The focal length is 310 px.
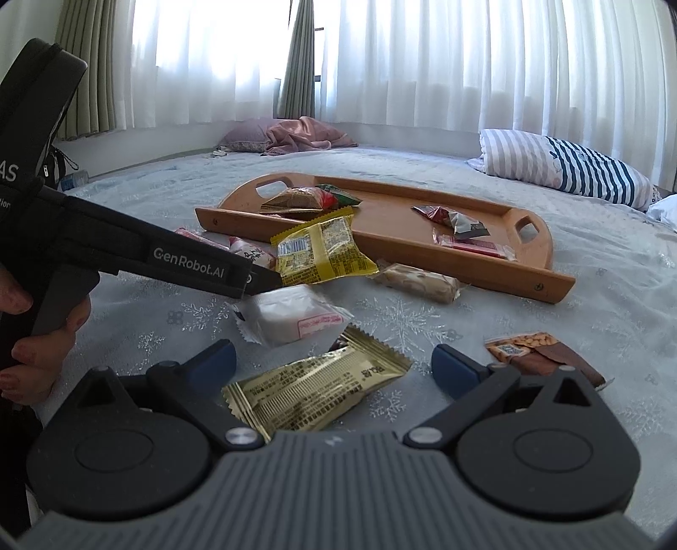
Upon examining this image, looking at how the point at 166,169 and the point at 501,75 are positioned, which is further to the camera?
the point at 501,75

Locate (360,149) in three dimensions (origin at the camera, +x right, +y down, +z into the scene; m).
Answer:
(0.122, -0.600, 1.493)

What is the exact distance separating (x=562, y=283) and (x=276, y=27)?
1.871m

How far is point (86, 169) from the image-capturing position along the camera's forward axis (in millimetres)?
803

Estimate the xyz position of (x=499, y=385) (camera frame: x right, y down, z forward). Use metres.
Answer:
(0.045, 0.032, 0.074)

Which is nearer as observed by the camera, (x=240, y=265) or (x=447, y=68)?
(x=240, y=265)

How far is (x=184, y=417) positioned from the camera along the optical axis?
0.063m

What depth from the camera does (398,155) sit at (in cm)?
130.6

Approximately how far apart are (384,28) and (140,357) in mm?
1913

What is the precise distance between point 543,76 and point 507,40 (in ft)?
0.864

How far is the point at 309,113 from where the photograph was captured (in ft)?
5.519

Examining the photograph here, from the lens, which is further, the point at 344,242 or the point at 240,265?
the point at 344,242

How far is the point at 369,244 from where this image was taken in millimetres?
258

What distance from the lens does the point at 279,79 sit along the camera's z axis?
61.47 inches

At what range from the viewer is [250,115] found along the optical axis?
142.2 centimetres

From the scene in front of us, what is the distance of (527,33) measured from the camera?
1041 mm

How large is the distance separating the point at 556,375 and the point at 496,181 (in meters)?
0.983

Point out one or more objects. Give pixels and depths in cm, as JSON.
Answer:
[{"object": "beige bar", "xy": [417, 281], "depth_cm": 21.7}, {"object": "yellow packet", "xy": [322, 250], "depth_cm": 22.2}, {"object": "white packet", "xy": [292, 315], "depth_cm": 16.1}, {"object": "gold packet", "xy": [313, 387], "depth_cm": 12.2}, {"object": "brown nut bar", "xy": [546, 356], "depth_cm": 13.7}, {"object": "wooden tray", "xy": [546, 281], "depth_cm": 20.8}]
